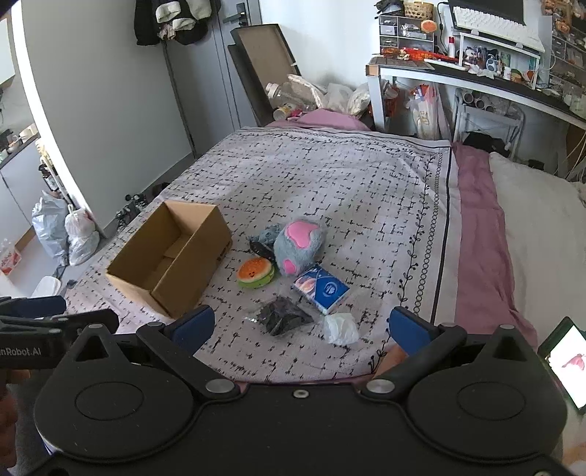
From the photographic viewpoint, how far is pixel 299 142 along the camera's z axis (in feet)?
2.649

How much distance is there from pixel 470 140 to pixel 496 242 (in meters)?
0.880

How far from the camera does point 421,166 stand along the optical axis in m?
0.641

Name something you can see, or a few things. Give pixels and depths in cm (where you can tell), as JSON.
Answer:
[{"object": "burger plush", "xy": [255, 273], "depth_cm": 42.2}, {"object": "small white crumpled wad", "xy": [341, 328], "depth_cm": 34.3}, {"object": "bed", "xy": [330, 176], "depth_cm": 64.8}, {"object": "dark crinkled bag", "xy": [284, 316], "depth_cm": 35.6}, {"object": "blue tissue pack", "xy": [322, 289], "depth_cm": 39.5}, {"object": "small blue-grey plush", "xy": [269, 234]}]

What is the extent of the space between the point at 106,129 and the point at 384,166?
1514 mm

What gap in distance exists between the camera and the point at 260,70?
983 millimetres

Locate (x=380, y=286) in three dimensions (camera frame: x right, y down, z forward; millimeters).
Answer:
(125, 71, 415)

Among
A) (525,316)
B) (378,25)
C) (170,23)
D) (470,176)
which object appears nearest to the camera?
(525,316)

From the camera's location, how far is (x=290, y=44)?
44.01 inches

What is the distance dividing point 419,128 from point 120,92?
1637 millimetres

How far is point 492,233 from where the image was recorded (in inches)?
16.64

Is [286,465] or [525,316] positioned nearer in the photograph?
[286,465]

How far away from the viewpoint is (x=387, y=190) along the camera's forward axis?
1.901ft

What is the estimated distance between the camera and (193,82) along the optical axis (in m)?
1.474

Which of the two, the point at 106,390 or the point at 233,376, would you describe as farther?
the point at 233,376

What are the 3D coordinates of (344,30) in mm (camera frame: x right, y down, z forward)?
(200, -966, 964)

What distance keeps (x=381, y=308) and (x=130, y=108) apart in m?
1.742

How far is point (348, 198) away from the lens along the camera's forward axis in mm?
569
